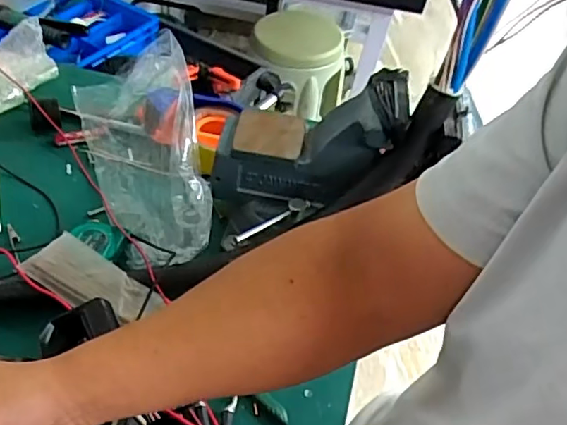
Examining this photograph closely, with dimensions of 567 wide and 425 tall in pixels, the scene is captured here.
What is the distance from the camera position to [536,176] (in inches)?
10.89

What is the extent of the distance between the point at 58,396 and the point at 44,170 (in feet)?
1.617

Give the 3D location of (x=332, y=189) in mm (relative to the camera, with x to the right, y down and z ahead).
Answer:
(50, -22, 649)

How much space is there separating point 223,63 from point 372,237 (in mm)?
911

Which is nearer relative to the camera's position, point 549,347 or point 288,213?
point 549,347

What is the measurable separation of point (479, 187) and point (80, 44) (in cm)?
100.4

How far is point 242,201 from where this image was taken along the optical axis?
696mm

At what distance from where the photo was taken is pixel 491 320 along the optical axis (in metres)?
0.285

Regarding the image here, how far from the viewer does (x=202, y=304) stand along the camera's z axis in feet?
1.160

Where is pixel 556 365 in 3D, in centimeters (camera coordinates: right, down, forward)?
(9.7, 5.7, 21.8)

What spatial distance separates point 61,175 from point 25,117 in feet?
0.451

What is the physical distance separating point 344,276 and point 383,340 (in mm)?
56

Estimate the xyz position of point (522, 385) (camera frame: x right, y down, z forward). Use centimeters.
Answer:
(9.4, 7.0, 23.6)

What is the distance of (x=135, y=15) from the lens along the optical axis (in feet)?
4.088

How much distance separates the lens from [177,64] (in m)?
0.840

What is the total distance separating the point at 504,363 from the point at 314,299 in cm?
11.6

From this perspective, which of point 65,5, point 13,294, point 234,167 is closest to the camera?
point 13,294

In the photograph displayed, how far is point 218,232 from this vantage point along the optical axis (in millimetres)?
728

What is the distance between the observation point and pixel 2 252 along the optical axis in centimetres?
59.6

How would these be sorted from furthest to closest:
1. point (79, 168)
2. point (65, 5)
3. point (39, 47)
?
1. point (65, 5)
2. point (39, 47)
3. point (79, 168)

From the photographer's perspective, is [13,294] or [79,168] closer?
[13,294]

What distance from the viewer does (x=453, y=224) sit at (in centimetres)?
30.1
